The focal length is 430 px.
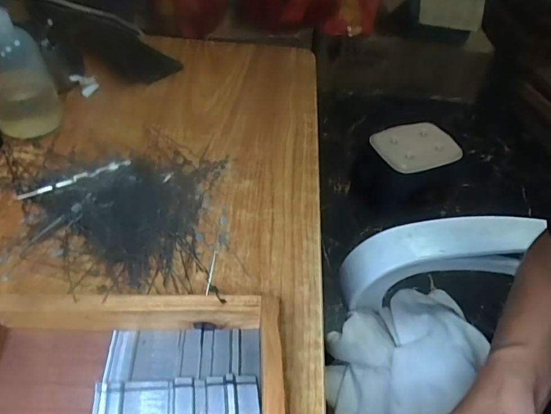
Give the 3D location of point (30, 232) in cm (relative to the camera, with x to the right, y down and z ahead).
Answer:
(-20.6, 2.1, 36.2)

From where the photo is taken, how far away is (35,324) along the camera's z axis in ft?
0.973

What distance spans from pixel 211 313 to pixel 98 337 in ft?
0.271

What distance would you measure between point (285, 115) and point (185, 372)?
1.058ft

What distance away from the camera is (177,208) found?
1.274ft

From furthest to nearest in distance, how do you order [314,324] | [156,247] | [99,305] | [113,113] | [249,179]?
[113,113] → [249,179] → [156,247] → [314,324] → [99,305]

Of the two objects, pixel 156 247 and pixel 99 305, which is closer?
pixel 99 305

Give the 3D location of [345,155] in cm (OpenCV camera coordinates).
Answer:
(29.3, -21.5, 180.4)

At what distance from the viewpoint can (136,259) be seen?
35.1 cm

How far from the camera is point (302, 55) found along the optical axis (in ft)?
1.907

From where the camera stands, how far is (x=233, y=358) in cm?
29.2

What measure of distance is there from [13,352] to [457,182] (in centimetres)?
158.3

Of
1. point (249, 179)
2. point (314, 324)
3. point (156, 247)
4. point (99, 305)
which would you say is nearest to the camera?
point (99, 305)

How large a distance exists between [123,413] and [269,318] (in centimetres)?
10.6

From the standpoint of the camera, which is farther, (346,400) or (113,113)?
(113,113)

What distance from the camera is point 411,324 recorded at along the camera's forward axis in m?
0.491

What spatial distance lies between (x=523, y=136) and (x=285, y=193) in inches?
68.01

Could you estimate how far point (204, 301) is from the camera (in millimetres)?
294

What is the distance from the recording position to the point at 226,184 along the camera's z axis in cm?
42.0

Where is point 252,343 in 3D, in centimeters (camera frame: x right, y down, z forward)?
(-1.6, 9.5, 30.1)

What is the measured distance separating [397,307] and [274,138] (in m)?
0.265

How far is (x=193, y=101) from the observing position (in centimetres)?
52.1

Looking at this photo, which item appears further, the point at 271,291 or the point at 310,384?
the point at 271,291
